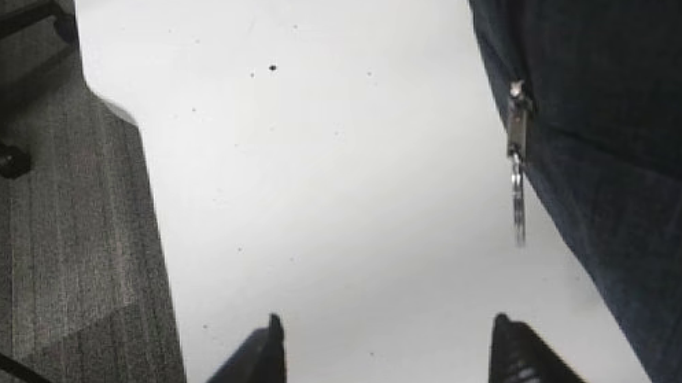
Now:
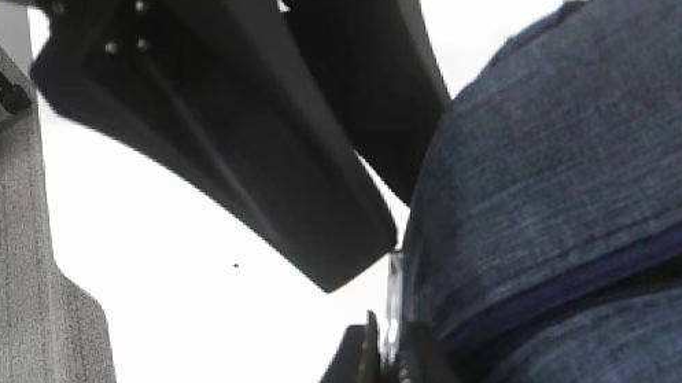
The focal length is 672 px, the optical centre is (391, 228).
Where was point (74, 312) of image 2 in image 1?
[137, 229]
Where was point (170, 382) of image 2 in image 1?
[204, 179]
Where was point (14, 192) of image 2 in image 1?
[74, 119]
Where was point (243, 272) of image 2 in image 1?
[279, 71]
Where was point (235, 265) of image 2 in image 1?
[270, 65]
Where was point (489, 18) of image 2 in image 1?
out of view
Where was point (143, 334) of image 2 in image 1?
[175, 138]
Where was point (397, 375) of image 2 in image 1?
on the gripper
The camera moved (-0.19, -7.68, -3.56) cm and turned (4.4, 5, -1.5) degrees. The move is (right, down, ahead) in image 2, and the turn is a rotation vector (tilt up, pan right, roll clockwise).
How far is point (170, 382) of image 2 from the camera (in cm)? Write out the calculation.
Same point in image 1: (204, 179)
Lens distortion: small
Corrected for the turn = (204, 179) rotated by (-4.4, -5, 1.5) degrees = (140, 224)
Disparity in y = 224 − 382 = -158 px
Pixels from centre = 224 − 228 = -4 px
Depth = (focal length × move down − pixels from centre × move ahead) / disparity = (672 × (-7.68) − (-4) × (-3.56)) / (-158) = (-5160.96 − 14.24) / (-158) = -5175.2 / (-158) = 32.8 cm
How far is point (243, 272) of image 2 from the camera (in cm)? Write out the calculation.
Same point in image 1: (279, 71)
Lens distortion: small
Corrected for the turn = (279, 71) rotated by (-4.4, -5, 1.5) degrees = (223, 119)
Disparity in y = 119 − 272 = -153 px
Pixels from centre = 119 − 228 = -109 px
Depth = (focal length × move down − pixels from centre × move ahead) / disparity = (672 × (-7.68) − (-109) × (-3.56)) / (-153) = (-5160.96 − 388.04) / (-153) = -5549 / (-153) = 36.3 cm
